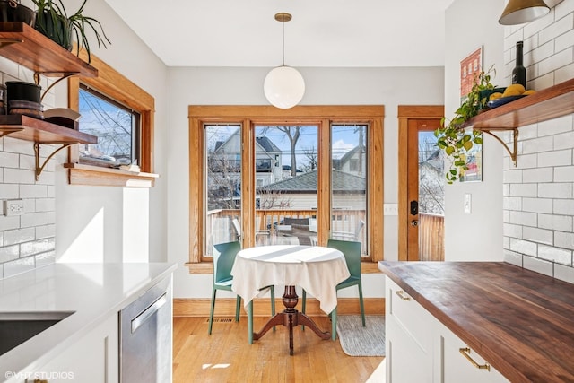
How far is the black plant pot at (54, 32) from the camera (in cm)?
162.8
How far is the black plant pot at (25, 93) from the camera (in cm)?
151.5
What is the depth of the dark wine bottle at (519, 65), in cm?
168.0
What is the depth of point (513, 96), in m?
1.528
